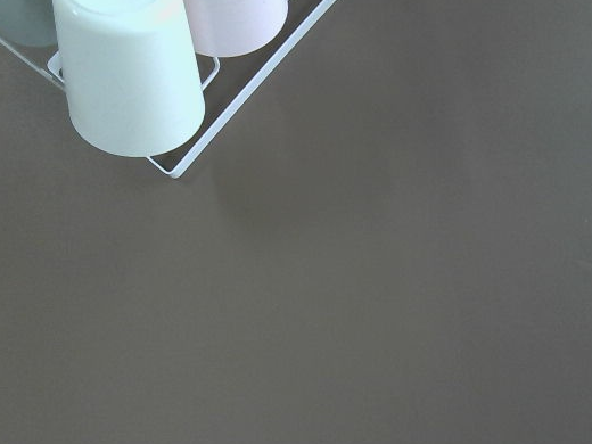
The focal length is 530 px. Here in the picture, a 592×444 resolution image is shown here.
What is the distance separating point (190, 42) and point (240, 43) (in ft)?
0.119

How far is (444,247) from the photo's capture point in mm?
368

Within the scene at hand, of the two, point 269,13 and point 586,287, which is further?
point 586,287

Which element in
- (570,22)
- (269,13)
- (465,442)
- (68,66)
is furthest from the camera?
(570,22)

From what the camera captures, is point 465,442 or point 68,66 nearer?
point 68,66

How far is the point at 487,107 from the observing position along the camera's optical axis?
1.242 ft

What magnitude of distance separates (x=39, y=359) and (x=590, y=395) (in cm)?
38.6

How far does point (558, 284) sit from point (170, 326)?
0.896 feet

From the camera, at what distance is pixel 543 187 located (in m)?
0.366

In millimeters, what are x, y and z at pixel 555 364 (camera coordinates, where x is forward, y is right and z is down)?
(349, 176, 97)

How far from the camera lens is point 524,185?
14.49 inches

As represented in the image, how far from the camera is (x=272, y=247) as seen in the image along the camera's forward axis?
0.380 m

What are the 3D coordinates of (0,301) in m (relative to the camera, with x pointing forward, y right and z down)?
(0.395, -0.216, 0.058)

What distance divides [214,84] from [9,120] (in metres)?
0.159

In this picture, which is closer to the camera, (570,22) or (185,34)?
(185,34)

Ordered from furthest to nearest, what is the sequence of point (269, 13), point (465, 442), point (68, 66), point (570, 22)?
point (570, 22), point (465, 442), point (269, 13), point (68, 66)

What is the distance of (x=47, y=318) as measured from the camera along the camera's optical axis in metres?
0.389

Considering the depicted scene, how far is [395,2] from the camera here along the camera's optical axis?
0.396 m

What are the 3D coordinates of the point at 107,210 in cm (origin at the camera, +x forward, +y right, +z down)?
(39.6, -13.8, -0.9)

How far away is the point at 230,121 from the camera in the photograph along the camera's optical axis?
1.300 ft

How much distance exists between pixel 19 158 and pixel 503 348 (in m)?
0.378

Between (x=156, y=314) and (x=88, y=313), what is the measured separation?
50mm

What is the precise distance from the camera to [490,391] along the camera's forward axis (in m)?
0.351
